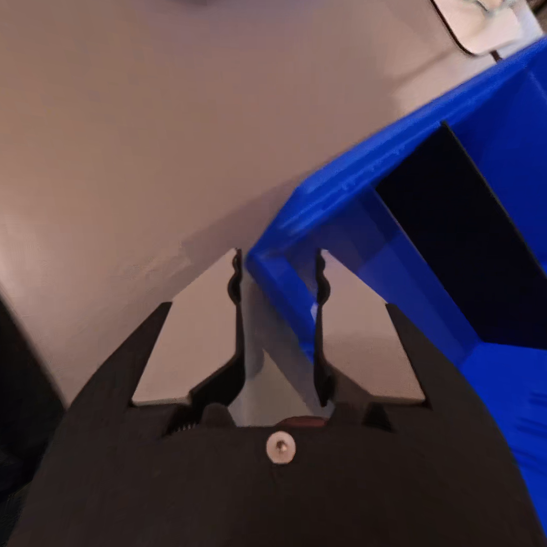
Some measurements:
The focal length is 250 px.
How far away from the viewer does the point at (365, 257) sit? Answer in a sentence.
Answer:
The depth is 218 mm.
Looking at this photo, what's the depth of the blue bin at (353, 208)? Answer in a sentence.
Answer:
It's 223 mm away.
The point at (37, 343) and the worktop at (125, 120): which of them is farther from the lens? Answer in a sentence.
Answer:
That's the worktop at (125, 120).
